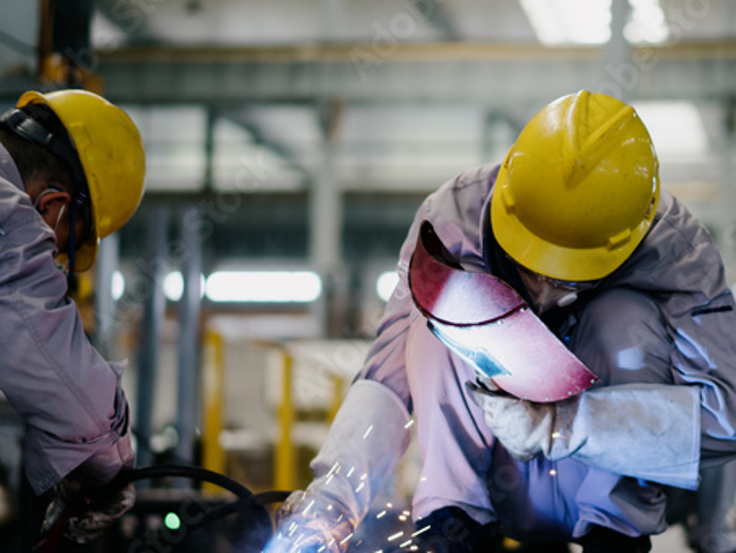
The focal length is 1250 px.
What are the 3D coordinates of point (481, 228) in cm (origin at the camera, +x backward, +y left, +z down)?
(-247, -22, -9)

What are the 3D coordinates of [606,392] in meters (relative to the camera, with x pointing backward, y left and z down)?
(-2.15, -0.42, 0.20)

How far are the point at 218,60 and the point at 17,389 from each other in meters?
10.8

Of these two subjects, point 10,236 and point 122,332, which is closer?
point 10,236

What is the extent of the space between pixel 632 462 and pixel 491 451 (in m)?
0.29

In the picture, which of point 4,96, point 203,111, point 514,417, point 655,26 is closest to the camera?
point 514,417

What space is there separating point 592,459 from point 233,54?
35.9 ft

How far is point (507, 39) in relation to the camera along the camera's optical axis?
13816 millimetres

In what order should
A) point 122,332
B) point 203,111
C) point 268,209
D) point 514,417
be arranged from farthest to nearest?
point 268,209 > point 203,111 > point 122,332 > point 514,417

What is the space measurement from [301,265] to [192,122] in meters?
3.39

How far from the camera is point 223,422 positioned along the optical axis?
26.9 feet

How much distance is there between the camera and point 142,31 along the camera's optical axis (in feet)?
48.0

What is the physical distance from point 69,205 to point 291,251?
1611 centimetres

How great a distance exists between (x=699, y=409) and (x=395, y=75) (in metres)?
9.82

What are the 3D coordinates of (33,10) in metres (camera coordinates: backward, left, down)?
(-4.61, 1.16, -0.93)

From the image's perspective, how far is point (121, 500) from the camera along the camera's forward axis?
267 centimetres

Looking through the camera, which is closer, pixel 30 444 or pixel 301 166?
pixel 30 444

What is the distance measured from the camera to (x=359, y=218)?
17942mm

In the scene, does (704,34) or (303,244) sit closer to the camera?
(704,34)

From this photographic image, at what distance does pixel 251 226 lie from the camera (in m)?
18.8

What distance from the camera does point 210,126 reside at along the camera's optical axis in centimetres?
1474

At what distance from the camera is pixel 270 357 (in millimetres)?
9061

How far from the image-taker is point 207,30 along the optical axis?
1436 cm
